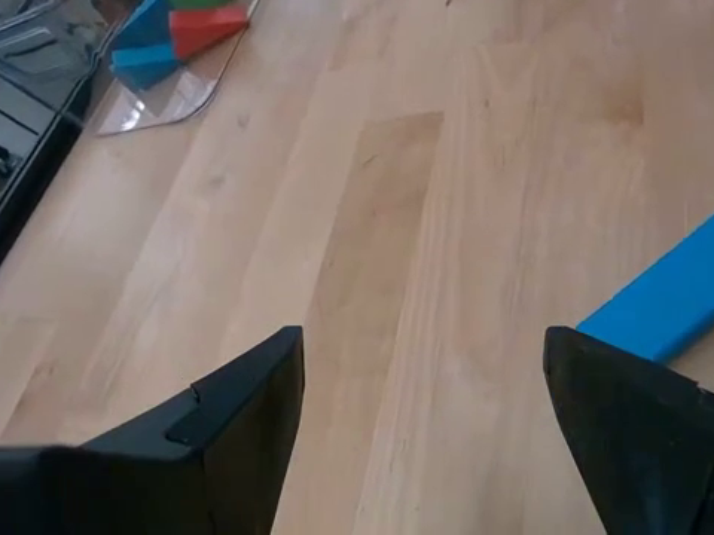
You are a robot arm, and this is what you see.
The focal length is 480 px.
Prompt: Which of the point at 655,271 or the point at 713,421 is the shorter distance from the camera?
Response: point at 713,421

Prompt: How far away from the viewer does the point at 568,193 sit? Report lengths in centimeters.
Response: 20.1

Prompt: How far away does the point at 707,317 sit from the point where this was shot? Report lengths in centimeters.
Response: 14.5

Prompt: Depth of the point at 54,360 from the viewer? Report lengths in centimeters.
Response: 30.0

Prompt: Work out whether the point at 481,73 or the point at 563,418 is the more distant one.
Response: point at 481,73

